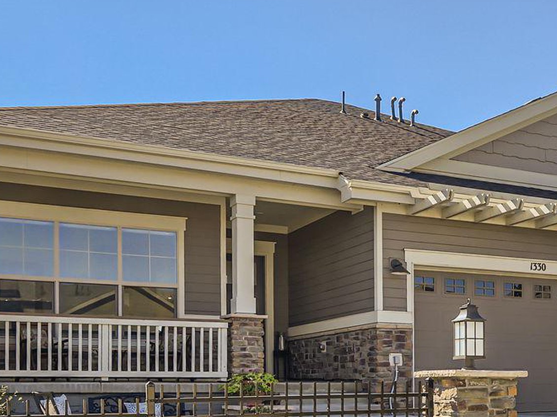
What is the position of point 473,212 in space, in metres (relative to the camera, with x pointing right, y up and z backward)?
(3.30, -0.04, -12.97)

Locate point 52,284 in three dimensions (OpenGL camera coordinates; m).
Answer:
(-3.45, -1.23, -12.87)

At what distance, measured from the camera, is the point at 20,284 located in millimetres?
12670

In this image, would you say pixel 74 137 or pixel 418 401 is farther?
pixel 74 137

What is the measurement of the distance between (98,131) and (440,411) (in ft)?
25.1

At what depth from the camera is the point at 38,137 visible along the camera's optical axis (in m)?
11.5

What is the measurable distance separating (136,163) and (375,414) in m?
5.33

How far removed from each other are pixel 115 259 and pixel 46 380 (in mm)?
2452

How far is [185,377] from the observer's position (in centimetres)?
1213

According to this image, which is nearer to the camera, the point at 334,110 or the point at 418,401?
the point at 418,401

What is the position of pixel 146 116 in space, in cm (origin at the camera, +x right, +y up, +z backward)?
(-224, 156, -1463)

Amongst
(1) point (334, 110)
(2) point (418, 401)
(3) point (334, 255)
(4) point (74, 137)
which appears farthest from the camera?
(1) point (334, 110)

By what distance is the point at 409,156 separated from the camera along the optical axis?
14009 millimetres

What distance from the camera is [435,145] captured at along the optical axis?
559 inches

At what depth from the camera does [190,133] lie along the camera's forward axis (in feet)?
44.8

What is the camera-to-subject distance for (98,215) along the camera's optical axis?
13197 mm

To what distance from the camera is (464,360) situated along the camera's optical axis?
7.69m

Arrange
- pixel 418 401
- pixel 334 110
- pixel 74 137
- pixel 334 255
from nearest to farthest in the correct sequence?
pixel 418 401
pixel 74 137
pixel 334 255
pixel 334 110

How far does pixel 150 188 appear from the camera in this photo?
12412 millimetres

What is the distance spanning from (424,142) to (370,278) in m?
5.27

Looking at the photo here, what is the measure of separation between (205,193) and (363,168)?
9.11 ft

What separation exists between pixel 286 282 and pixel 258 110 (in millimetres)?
3755

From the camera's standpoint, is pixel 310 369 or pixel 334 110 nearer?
pixel 310 369
